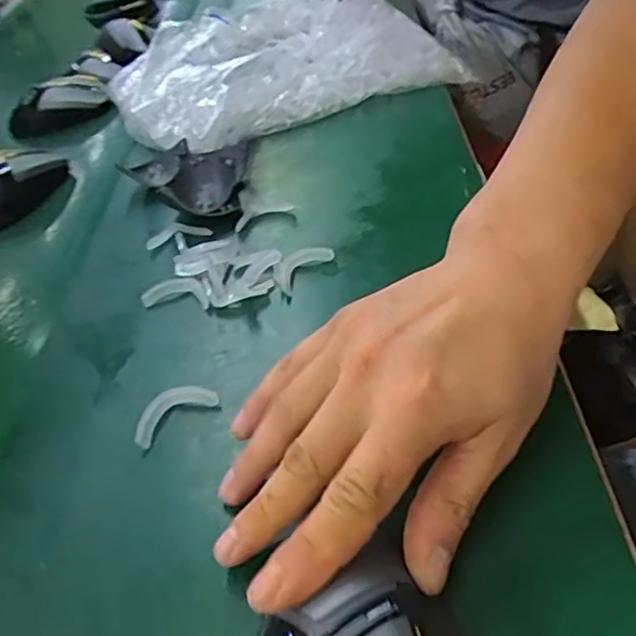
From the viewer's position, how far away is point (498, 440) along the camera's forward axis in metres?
0.265

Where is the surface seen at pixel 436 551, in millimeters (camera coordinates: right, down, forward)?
(46, 90, 251)

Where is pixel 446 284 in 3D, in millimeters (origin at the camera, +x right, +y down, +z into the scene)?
(57, -15, 287)

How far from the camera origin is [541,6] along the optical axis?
2.841 feet

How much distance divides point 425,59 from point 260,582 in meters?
0.535

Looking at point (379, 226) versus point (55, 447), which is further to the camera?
point (379, 226)

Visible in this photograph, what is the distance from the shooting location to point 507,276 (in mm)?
280

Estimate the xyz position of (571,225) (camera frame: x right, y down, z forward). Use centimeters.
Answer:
(11.5, -4.2, 29.3)

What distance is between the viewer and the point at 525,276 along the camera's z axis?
0.921 ft

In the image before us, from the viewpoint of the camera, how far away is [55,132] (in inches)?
27.63

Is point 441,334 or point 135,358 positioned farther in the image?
point 135,358

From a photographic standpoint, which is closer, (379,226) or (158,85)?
(379,226)

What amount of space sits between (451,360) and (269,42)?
56.4 cm

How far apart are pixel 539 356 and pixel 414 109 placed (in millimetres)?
368

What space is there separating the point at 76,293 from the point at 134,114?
219mm

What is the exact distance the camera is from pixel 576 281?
291 mm

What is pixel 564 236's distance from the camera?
0.291 m

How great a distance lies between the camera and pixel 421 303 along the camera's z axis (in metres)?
0.280

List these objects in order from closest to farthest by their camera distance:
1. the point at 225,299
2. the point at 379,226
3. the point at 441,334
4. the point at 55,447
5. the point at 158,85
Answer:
the point at 441,334 < the point at 55,447 < the point at 225,299 < the point at 379,226 < the point at 158,85

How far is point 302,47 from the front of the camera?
68.9cm

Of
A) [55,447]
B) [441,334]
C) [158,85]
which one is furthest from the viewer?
[158,85]

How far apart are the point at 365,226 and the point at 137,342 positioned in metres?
0.173

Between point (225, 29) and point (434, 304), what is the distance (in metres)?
0.523
